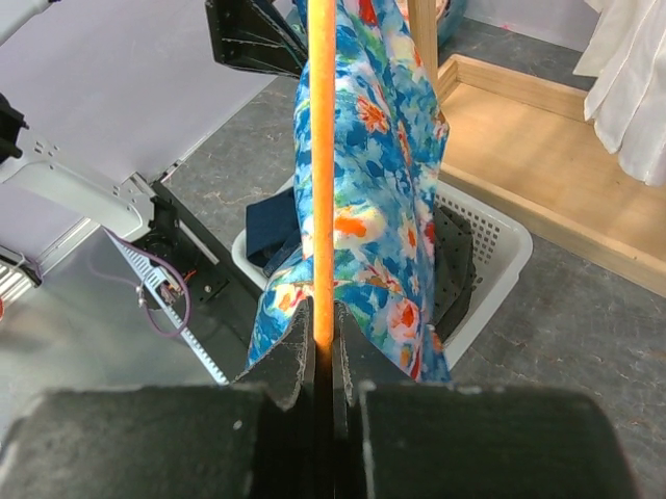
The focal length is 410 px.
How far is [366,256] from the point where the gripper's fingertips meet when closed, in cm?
5.4

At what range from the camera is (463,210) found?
546mm

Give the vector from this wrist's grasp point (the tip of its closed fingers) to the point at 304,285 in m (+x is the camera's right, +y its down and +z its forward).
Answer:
(-0.010, -0.006, 0.026)

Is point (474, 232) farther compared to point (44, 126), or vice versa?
point (44, 126)

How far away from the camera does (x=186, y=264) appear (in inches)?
27.69

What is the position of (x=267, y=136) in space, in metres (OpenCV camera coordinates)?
(-0.133, -0.239, 0.854)

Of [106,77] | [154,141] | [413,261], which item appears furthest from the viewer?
[154,141]

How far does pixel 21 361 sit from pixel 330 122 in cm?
91.2

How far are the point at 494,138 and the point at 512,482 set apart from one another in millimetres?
743

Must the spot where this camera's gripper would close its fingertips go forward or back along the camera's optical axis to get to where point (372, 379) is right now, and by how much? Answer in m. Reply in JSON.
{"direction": "back", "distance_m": 0.071}

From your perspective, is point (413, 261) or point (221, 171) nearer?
point (413, 261)

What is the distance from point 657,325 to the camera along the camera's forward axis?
499 millimetres

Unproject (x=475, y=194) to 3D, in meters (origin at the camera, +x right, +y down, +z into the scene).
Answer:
(0.219, -0.085, 0.618)

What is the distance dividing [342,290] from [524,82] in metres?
0.663

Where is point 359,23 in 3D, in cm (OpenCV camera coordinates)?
(1.8, -14.6, 25.9)

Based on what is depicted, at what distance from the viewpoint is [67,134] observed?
77.4cm

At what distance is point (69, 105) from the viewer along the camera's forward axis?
2.464ft

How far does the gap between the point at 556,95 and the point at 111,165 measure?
86.7 centimetres

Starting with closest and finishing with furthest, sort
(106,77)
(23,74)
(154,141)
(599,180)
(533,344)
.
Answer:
(533,344) < (599,180) < (23,74) < (106,77) < (154,141)

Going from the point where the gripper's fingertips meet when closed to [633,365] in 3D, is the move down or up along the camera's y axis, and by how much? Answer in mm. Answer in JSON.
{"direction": "down", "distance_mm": 119}

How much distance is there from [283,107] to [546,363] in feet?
2.290

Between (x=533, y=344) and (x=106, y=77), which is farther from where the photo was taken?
(x=106, y=77)

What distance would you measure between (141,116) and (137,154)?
0.275 feet

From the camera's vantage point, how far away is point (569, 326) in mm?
526

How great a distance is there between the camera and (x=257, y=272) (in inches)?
22.55

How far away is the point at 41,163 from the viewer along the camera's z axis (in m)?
0.474

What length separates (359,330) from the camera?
0.357 ft
